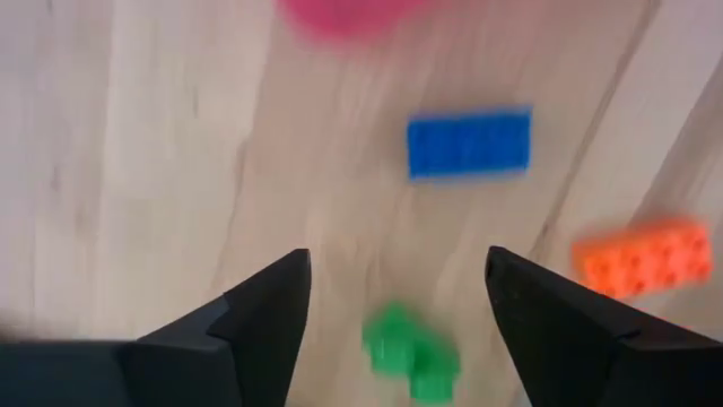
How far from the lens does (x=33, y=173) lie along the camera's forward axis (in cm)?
24.2

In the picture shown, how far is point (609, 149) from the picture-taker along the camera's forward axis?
0.207m

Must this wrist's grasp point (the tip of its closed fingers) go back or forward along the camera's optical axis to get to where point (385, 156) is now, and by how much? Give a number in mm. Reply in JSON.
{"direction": "forward", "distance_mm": 110}

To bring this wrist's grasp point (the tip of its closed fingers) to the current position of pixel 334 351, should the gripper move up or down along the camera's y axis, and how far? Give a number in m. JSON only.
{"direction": "down", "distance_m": 0.083}

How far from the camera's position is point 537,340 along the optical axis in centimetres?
7.9

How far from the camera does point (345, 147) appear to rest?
220 mm

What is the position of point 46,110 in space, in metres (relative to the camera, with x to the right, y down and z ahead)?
(-0.202, -0.061, 0.230)

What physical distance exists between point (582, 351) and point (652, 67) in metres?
0.201

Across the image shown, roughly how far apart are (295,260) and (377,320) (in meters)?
0.160

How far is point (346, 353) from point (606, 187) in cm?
19.8

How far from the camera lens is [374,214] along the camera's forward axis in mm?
229

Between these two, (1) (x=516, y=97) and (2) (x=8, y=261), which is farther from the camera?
(2) (x=8, y=261)

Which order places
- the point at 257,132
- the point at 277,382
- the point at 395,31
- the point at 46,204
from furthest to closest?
1. the point at 46,204
2. the point at 257,132
3. the point at 395,31
4. the point at 277,382

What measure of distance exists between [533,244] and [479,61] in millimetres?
114

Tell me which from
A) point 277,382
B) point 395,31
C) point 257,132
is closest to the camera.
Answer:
point 277,382

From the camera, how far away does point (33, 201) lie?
0.811ft

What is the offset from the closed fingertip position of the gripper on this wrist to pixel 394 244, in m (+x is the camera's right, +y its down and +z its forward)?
(0.009, 0.005, 0.124)

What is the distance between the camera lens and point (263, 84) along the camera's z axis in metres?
0.214

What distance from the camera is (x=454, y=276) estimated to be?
9.28 inches

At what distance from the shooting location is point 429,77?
0.675ft

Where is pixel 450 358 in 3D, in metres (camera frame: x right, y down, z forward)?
(0.057, 0.100, 0.241)

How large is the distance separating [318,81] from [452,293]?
0.513 feet

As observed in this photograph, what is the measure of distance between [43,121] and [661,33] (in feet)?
1.200

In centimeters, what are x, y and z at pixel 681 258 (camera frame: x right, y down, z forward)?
(17.8, 2.9, 20.3)

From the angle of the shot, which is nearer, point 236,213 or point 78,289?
point 236,213

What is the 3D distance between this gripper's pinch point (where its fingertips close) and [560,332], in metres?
0.048

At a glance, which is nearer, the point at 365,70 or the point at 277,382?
the point at 277,382
